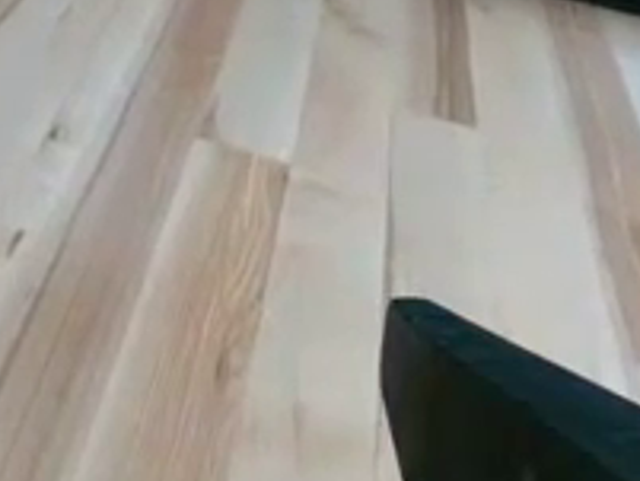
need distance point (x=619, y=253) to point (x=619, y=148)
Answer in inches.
3.9 inches

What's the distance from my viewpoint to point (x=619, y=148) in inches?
22.2 inches

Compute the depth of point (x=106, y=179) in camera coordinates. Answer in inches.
16.5 inches

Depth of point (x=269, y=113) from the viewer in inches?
19.7 inches

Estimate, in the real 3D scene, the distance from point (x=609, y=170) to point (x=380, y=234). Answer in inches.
6.0 inches

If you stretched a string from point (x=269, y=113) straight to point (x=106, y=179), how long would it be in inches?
4.2 inches

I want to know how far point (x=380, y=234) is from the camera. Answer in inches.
17.5 inches

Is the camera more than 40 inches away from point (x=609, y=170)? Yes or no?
no

